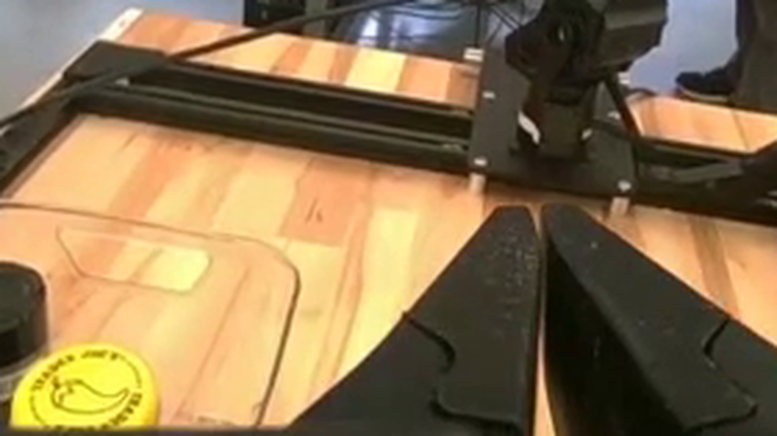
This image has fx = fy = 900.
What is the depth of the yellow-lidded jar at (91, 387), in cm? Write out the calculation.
Physical size ≈ 4.6 cm
Edges: (18, 387), (154, 387)
Apparent size = 154 - 18 = 136 px
Distance from the camera = focal length · physical size / apparent size = 900 · 4.6 / 136 = 30.4 cm
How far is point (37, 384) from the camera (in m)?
0.32
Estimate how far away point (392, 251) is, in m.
0.59
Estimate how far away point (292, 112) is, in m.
0.70
